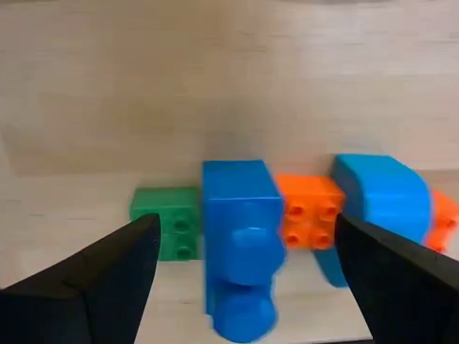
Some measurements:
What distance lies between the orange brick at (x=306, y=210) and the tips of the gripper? 40 mm
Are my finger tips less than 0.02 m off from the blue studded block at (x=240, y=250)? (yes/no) yes
